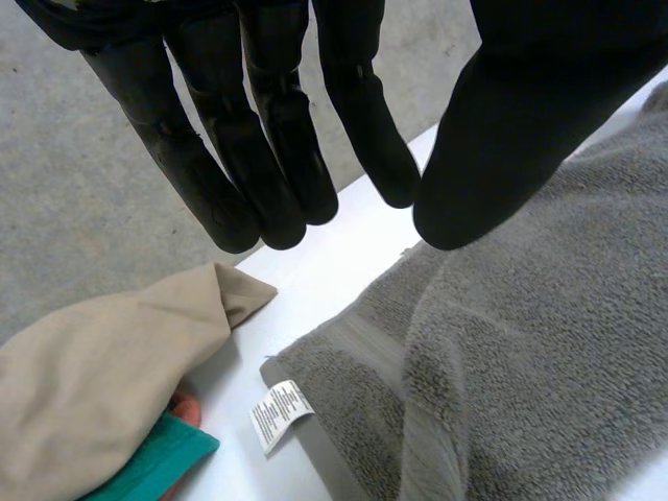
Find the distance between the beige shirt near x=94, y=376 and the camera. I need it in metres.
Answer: 0.284 metres.
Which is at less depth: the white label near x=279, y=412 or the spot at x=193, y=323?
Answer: The white label near x=279, y=412.
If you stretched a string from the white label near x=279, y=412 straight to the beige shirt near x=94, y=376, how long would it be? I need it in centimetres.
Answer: 13.2 centimetres.
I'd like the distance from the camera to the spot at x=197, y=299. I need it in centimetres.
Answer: 36.7 centimetres.
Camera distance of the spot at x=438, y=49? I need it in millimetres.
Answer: 796 millimetres.
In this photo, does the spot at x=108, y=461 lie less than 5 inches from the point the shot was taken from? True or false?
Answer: False.
